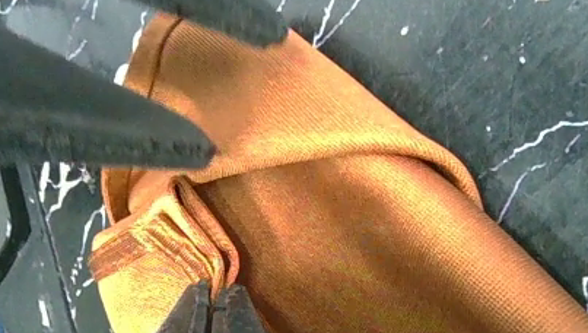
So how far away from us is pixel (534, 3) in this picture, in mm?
122

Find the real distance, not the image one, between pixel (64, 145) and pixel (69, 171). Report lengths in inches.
6.0

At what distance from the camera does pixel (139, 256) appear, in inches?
6.2

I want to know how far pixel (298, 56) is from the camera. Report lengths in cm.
13.7

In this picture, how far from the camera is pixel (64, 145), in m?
0.104

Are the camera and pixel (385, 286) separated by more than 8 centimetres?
Yes

